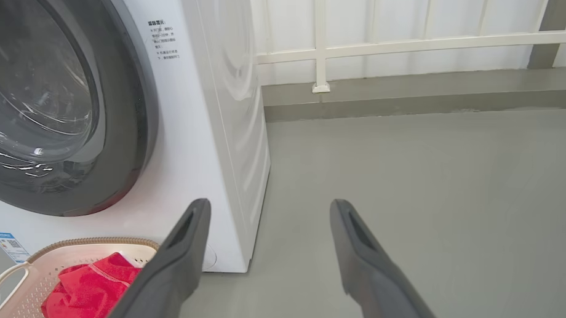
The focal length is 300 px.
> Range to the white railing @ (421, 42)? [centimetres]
About 106.4 centimetres from the camera.
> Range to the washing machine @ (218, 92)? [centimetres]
About 43.7 centimetres from the camera.
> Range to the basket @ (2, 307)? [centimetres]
About 44.3 centimetres from the camera.
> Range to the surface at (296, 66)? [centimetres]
About 115.6 centimetres from the camera.
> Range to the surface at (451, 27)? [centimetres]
About 109.8 centimetres from the camera.
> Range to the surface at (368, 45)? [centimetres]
About 105.3 centimetres from the camera.
